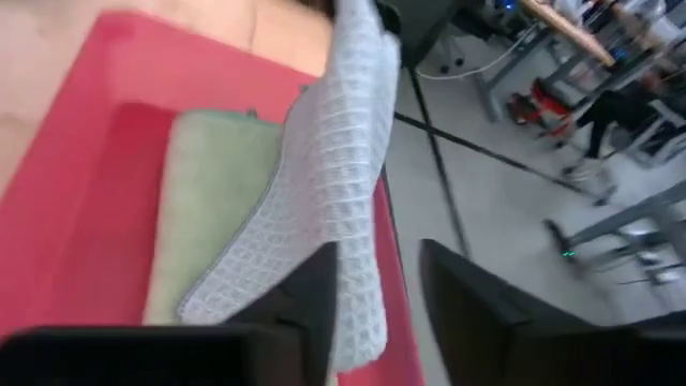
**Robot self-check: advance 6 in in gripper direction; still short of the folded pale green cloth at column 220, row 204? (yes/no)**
no

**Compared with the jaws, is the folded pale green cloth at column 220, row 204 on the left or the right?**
left

